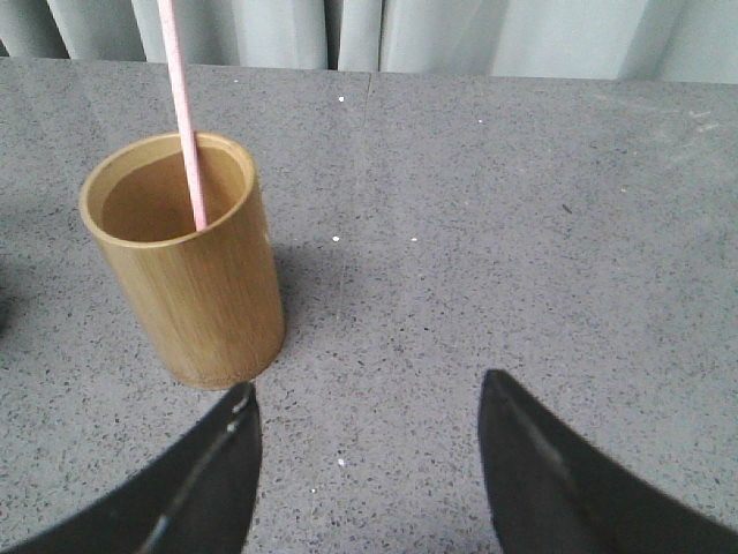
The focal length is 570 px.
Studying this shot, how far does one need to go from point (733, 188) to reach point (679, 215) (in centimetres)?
6.2

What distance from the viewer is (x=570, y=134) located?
1.656 ft

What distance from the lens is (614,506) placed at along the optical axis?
0.223 ft

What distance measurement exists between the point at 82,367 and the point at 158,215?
11.3 centimetres

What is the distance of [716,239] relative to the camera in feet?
1.378

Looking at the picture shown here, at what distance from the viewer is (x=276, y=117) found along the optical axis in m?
0.523

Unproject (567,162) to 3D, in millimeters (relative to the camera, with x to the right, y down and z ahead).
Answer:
(170, -85, 480)

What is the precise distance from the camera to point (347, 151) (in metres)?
0.491

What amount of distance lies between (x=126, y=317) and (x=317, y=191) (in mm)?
172

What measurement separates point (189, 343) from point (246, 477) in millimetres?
210

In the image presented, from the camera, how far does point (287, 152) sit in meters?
0.490

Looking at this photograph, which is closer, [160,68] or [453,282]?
[453,282]

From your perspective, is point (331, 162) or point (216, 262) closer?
point (216, 262)

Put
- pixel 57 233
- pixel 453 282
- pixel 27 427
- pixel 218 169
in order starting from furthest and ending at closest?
pixel 57 233 > pixel 453 282 > pixel 27 427 > pixel 218 169

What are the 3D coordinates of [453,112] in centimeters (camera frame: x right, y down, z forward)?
(8.2, -14.0, 52.8)

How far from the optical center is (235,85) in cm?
55.8

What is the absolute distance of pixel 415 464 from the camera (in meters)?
0.309

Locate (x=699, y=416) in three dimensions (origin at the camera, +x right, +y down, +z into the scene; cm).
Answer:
(19.1, 8.7, 32.7)

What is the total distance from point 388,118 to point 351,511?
0.349m

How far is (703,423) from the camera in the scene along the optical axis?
1.064 feet

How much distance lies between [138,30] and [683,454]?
61.8 cm

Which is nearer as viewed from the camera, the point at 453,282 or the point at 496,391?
the point at 496,391

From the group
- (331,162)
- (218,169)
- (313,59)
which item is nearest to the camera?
(218,169)
